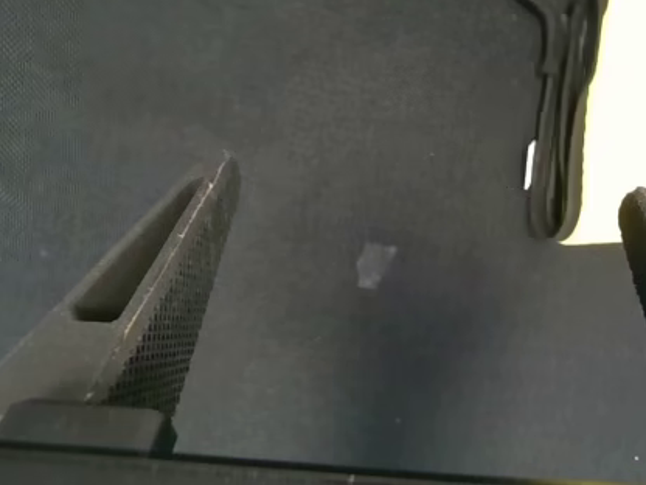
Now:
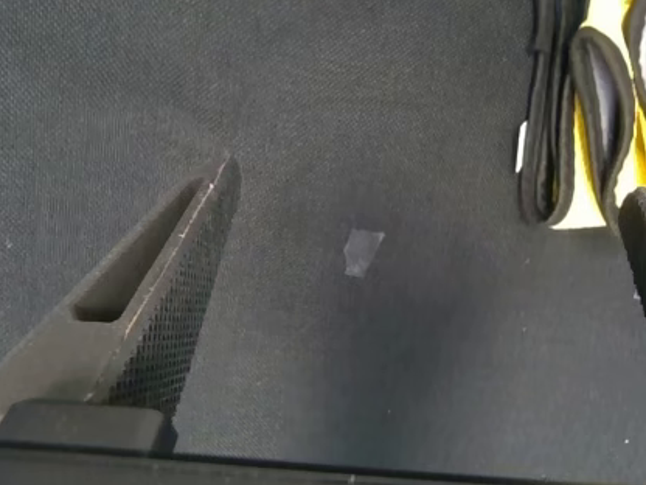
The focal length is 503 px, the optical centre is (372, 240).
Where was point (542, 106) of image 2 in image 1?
[551, 126]
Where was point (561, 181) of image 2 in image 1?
[569, 196]
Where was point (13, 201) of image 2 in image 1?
[48, 212]
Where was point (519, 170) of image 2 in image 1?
[528, 188]
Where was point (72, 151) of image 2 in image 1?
[103, 166]
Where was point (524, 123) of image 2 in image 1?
[532, 143]
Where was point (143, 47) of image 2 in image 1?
[172, 70]
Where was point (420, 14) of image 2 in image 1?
[432, 39]
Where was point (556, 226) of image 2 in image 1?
[565, 241]
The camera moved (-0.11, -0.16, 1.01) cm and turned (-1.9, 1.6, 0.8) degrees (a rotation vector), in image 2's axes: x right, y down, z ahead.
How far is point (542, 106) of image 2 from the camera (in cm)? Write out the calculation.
Match in image 1: (551, 126)
Lens distortion: small
Without the rotation = (551, 126) rotated by (1.9, -1.6, -0.8) degrees = (535, 107)
Disparity in x = 535 - 542 = -7 px, too small to triangulate
Depth ≈ 27.5 cm
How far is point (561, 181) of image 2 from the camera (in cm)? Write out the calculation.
Match in image 1: (569, 196)
Lens distortion: small
Without the rotation = (569, 196) rotated by (1.9, -1.6, -0.8) degrees = (553, 177)
Disparity in x = 553 - 561 = -8 px, too small to triangulate
Depth ≈ 26.5 cm
